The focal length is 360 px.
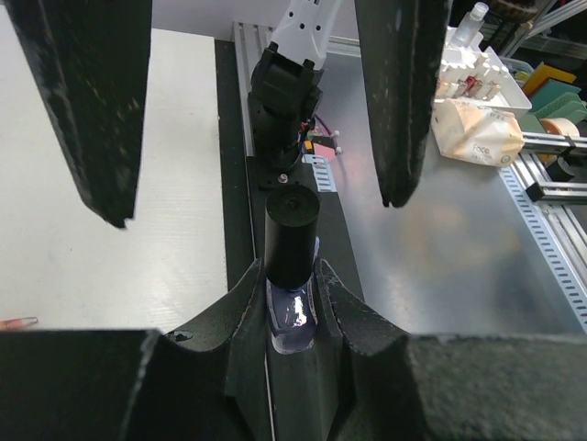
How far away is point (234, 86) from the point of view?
599 millimetres

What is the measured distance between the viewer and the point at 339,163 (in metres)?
0.563

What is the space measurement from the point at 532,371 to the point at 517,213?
683 mm

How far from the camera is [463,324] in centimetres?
46.7

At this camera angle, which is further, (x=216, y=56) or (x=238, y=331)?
(x=216, y=56)

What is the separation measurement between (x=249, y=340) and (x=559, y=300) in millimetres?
606

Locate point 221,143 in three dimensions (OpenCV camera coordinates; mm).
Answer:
(-109, -120, 527)

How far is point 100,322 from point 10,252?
124 mm

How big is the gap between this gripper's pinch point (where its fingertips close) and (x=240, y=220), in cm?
32.8

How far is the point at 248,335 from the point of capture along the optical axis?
0.087m

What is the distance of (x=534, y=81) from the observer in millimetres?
2191

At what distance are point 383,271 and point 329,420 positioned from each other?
404 millimetres

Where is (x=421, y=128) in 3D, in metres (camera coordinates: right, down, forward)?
(0.025, -0.019, 0.070)

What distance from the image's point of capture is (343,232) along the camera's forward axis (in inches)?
19.27

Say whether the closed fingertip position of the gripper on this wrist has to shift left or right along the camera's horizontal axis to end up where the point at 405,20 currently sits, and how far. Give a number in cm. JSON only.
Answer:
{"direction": "right", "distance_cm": 2.1}

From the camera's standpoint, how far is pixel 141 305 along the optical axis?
0.381m

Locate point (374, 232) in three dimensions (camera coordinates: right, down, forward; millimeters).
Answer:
(111, 10, 508)

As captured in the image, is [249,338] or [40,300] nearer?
[249,338]

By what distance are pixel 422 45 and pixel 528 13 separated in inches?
79.82

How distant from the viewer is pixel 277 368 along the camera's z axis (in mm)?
379

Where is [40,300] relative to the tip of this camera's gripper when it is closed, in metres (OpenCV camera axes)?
(-0.255, 0.058, 0.209)

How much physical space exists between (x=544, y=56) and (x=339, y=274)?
3.007 metres

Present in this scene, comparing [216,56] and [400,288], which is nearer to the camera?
[400,288]

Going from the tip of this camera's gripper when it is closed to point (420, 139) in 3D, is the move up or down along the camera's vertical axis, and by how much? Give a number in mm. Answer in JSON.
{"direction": "up", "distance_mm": 34}

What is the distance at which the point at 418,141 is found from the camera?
0.071 metres

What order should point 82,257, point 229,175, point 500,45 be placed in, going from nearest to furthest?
point 82,257
point 229,175
point 500,45

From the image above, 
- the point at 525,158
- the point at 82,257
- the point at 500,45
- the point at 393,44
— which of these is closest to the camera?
the point at 393,44
